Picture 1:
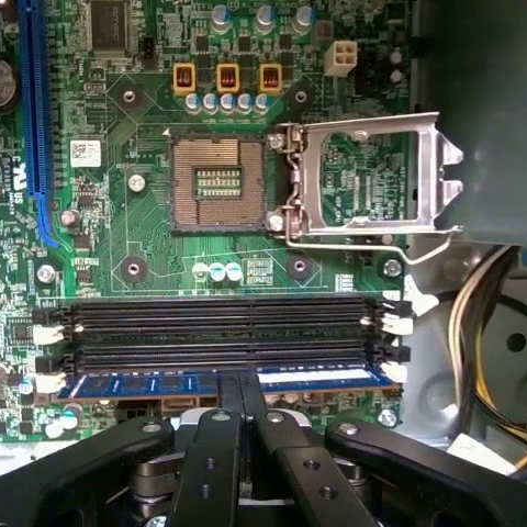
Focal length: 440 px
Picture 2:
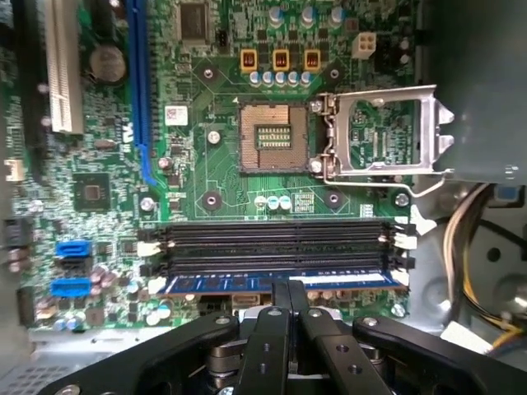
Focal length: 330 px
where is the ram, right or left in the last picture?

right

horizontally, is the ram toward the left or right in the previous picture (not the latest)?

left

